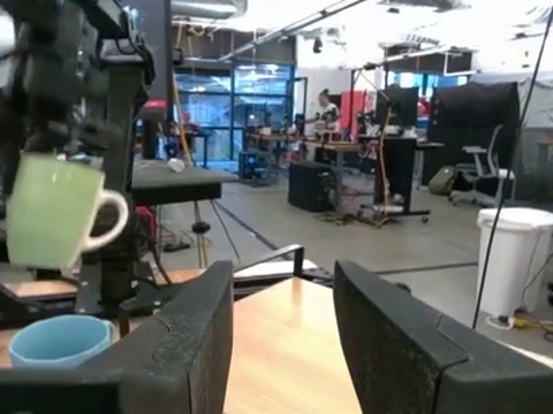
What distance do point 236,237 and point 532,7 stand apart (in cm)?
443.1

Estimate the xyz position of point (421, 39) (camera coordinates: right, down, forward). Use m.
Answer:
(1.815, -2.104, 5.547)

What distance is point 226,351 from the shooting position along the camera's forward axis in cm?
9.0

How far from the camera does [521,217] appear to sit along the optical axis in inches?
106.60

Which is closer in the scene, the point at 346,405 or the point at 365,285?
the point at 365,285

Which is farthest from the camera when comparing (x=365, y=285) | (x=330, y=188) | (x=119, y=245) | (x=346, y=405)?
(x=330, y=188)

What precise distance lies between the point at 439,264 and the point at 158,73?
10.373 ft

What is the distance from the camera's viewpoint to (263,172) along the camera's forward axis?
593.4 cm

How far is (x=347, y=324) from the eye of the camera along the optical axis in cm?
9.6

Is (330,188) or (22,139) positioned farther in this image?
(330,188)

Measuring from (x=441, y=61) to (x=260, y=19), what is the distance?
2359mm

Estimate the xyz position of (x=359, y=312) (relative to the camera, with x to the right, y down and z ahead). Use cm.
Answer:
(1.7, 2.1, 8.9)

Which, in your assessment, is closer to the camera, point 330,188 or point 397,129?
point 397,129

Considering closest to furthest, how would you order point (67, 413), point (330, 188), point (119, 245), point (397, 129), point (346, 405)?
point (67, 413) < point (346, 405) < point (119, 245) < point (397, 129) < point (330, 188)

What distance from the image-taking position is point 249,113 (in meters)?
5.643

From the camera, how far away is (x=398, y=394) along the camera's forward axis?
74 mm

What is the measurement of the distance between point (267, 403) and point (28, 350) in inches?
11.24

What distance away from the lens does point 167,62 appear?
97.8 centimetres

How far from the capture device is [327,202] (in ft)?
17.025

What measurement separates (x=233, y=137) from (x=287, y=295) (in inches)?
213.29

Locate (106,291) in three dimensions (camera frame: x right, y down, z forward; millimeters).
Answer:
(-259, 128, 647)

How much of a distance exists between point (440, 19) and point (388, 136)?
1.943 metres

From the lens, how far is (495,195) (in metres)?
5.538
